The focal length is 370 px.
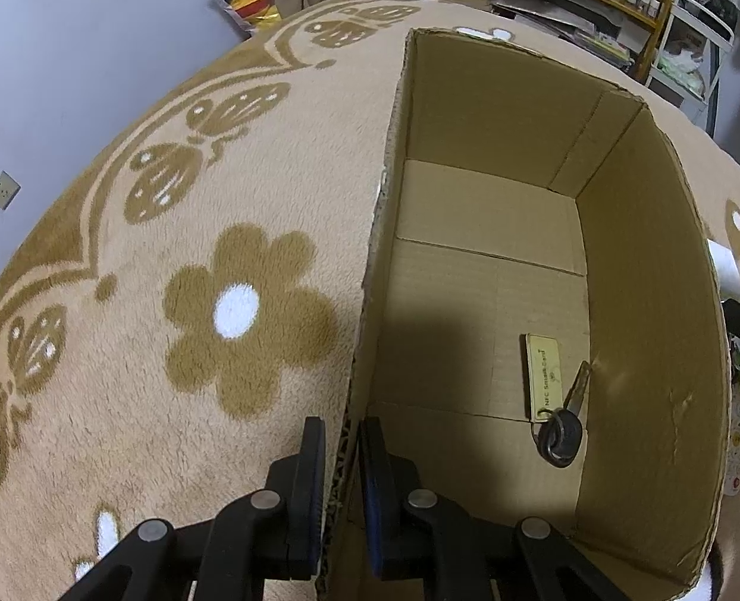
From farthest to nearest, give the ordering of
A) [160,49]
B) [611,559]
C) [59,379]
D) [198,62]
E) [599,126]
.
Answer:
[198,62]
[160,49]
[59,379]
[599,126]
[611,559]

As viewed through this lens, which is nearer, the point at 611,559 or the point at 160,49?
the point at 611,559

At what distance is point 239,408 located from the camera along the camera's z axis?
0.189 metres

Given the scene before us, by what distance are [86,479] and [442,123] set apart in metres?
0.327

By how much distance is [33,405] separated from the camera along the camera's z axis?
185 mm

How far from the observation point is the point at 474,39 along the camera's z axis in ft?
0.487

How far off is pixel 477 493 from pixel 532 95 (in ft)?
0.723

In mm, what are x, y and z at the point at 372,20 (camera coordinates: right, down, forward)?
(12, -376, 386)

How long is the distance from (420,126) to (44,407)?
0.335m

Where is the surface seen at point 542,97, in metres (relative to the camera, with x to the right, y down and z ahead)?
(0.099, -0.117, 0.170)

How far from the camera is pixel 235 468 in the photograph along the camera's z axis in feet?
0.576

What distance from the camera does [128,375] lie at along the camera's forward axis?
197mm

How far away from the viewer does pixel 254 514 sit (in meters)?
0.066

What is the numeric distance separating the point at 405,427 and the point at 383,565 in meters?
0.124

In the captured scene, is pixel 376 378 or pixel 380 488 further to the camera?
pixel 376 378

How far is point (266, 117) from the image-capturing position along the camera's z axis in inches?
11.52

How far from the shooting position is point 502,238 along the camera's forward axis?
0.741ft
